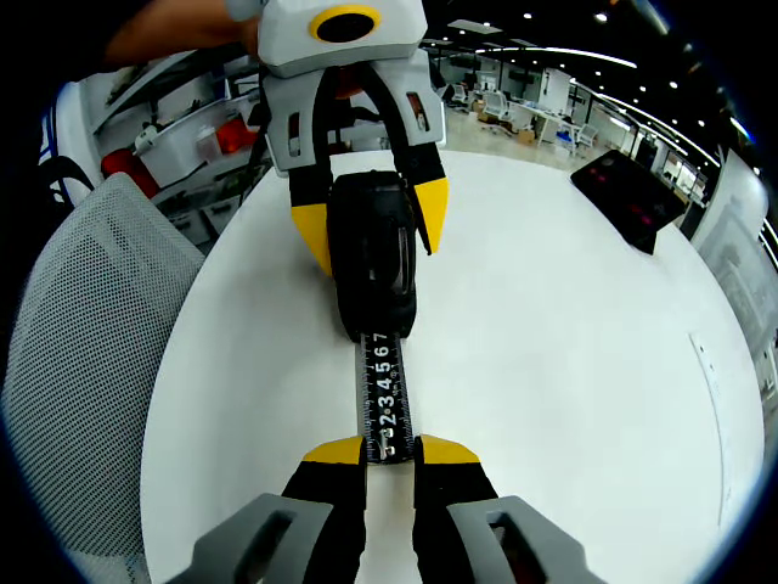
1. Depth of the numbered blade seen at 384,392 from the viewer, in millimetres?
about 131 millimetres
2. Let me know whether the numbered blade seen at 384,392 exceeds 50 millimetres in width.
no
